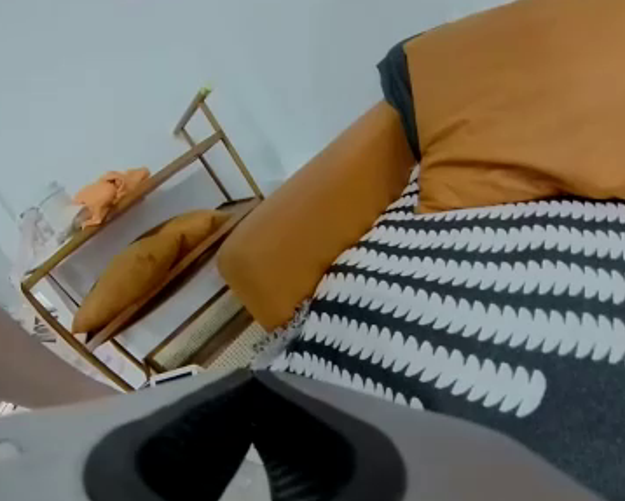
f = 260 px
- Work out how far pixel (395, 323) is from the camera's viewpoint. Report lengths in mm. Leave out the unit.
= 311
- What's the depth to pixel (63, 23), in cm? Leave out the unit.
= 47.2
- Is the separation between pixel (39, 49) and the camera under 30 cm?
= no
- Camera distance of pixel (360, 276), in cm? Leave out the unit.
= 38.2
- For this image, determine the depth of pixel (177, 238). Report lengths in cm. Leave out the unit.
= 60.8
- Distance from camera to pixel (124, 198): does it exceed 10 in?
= yes
